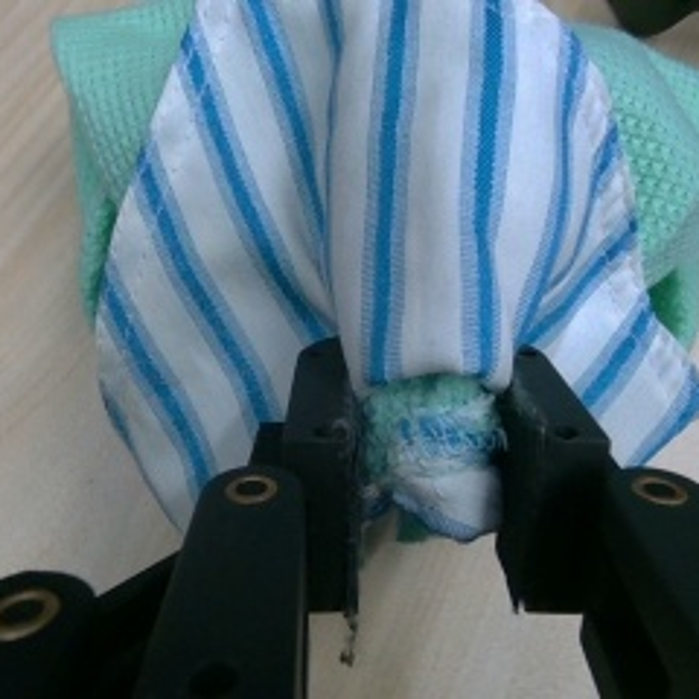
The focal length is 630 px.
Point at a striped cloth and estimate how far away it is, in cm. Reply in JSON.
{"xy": [380, 202], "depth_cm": 8.6}
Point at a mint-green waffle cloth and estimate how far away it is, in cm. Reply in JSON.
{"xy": [680, 161], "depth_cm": 11.0}
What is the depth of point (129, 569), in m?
0.140
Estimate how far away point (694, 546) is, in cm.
6.1
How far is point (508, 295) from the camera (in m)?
0.090
